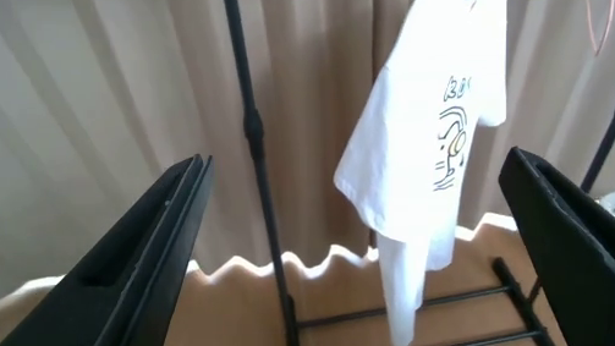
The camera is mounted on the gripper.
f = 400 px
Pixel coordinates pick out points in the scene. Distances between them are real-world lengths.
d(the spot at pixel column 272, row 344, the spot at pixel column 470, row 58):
104.3 cm
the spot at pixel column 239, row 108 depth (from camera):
106.7 cm
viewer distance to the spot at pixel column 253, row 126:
69.2 cm
